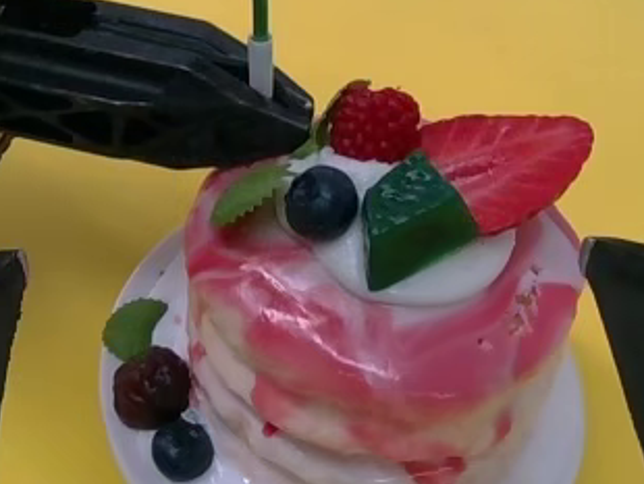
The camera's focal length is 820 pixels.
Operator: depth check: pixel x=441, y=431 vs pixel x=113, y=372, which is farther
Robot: pixel x=113, y=372
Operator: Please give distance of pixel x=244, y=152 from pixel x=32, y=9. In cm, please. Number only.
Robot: 5.7
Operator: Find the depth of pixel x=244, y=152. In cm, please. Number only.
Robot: 17.7
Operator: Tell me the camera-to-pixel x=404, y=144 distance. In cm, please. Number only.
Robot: 17.2
